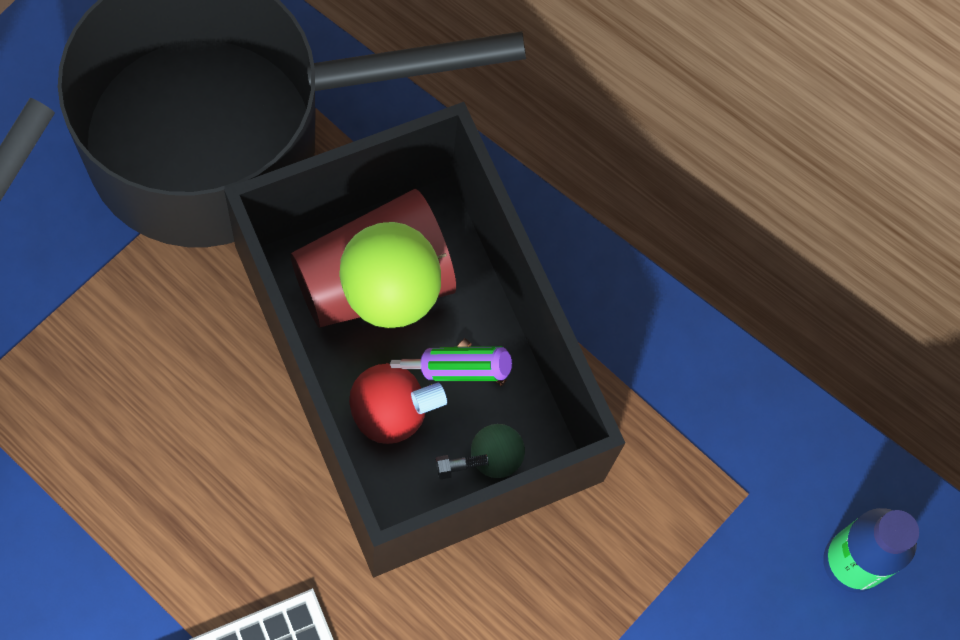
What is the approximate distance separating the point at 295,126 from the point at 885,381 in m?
0.62

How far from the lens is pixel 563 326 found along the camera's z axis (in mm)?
1256

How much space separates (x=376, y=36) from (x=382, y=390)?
2.004ft

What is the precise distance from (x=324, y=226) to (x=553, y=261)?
0.637 ft

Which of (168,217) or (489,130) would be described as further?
(489,130)

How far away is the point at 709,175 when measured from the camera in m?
1.53

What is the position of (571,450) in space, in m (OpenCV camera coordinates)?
(0.074, 0.105, 1.346)

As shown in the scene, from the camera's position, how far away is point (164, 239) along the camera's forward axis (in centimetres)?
137.5

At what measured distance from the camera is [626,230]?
1.74m

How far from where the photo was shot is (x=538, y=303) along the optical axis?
1287 millimetres

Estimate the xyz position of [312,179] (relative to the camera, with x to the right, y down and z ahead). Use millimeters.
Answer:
(-131, -110, 1305)

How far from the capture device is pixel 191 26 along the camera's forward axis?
1.42m

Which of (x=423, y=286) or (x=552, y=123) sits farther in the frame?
(x=552, y=123)

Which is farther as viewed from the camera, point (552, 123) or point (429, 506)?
point (552, 123)

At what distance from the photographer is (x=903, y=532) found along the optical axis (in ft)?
4.01

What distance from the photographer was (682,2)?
4.375 ft

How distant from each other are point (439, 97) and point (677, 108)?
394 mm
